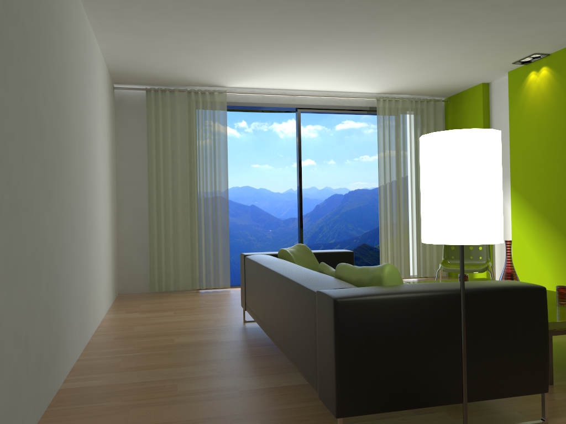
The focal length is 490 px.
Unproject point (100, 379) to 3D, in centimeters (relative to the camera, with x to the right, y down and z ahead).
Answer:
(-109, 100, 293)

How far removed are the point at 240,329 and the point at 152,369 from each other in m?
1.13

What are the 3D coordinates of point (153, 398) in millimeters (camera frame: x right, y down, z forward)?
(-683, 991, 2596)

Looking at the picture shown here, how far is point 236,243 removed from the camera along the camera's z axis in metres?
12.8

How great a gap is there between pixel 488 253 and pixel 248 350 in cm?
282

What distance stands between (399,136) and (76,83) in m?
4.67

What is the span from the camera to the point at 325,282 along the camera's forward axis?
241 cm

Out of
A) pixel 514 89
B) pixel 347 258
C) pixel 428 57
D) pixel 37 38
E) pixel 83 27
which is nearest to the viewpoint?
pixel 37 38

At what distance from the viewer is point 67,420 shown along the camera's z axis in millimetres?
2340

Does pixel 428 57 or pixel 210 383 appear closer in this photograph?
pixel 210 383

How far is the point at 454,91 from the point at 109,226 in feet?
16.1

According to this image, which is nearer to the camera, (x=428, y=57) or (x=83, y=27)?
(x=83, y=27)

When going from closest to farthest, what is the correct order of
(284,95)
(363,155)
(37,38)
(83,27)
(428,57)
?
(37,38)
(83,27)
(428,57)
(284,95)
(363,155)

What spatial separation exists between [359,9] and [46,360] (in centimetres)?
340

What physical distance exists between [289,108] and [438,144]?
521cm

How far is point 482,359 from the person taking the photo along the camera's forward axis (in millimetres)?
2093

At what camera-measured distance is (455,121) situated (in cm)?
701

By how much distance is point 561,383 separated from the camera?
2.70 m

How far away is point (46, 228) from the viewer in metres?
2.56

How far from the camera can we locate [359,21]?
4278 mm

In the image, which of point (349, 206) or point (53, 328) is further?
point (349, 206)

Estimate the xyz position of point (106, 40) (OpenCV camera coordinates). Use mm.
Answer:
(-1661, -1614, 4611)

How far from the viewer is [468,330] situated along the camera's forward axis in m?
2.08
